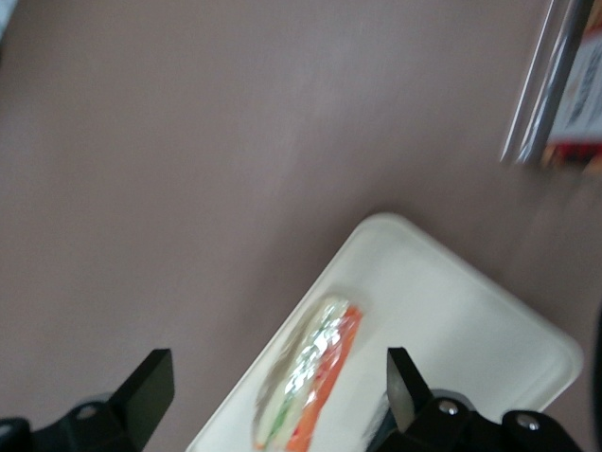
1. Please give distance of the tray seen at 453,311 from the sandwich seen at 309,377.
~15.5 cm
2. How far is the spot at 507,282 away from the spot at 66,194?
~45.0 cm
3. Looking at this photo, would you say the spot at 507,282 is nearer to the camera than the spot at 8,320? Answer yes or no.
Yes
4. Guess how far the tray seen at 453,311 is from the lens.
~35.9 cm
